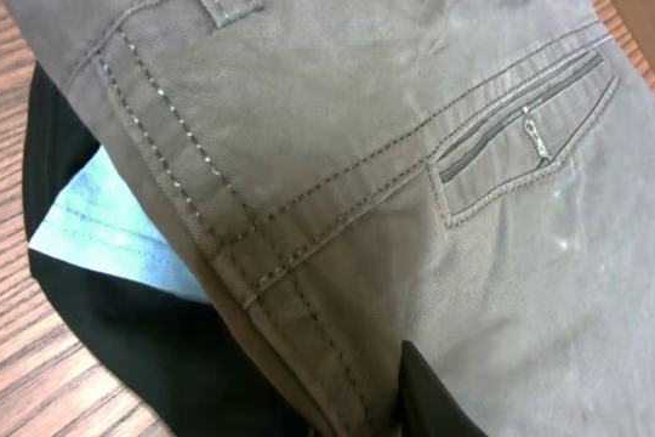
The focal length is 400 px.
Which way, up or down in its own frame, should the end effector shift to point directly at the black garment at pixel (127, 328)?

Down.

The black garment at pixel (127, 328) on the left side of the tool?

Yes.

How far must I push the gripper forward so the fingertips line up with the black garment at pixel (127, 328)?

0.039 m.

